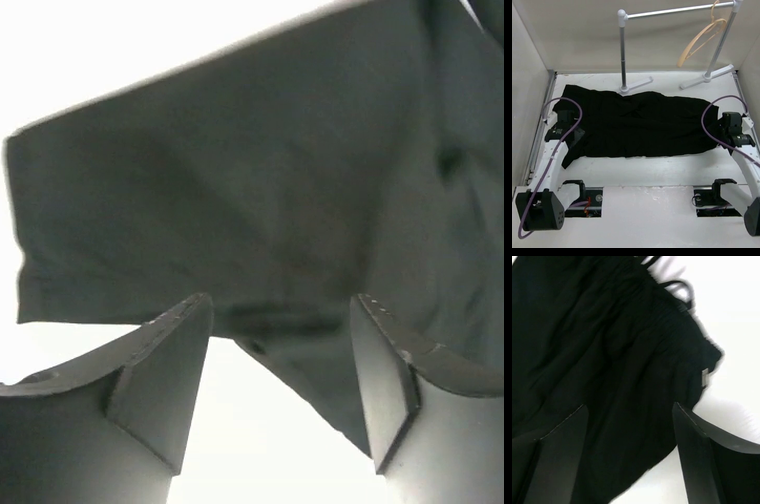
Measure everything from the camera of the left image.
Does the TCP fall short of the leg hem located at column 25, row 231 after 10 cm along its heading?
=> no
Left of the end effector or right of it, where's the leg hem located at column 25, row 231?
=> left
